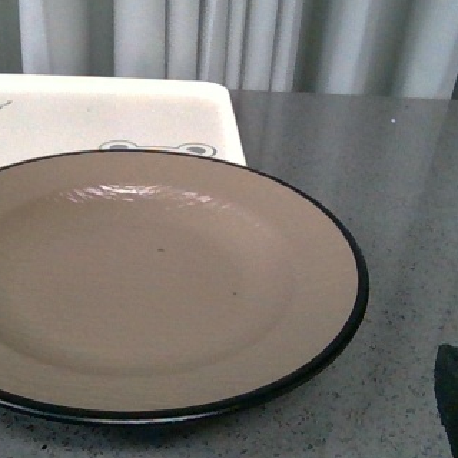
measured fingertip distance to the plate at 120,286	0.201 metres.
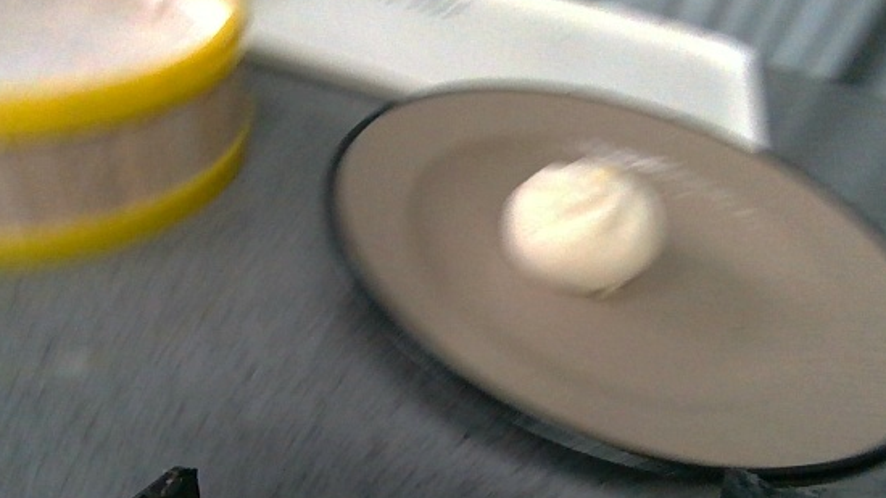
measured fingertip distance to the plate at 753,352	0.177 metres.
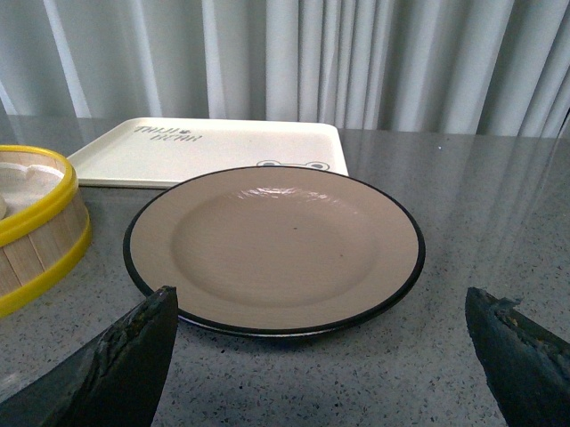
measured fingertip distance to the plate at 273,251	0.201 metres.
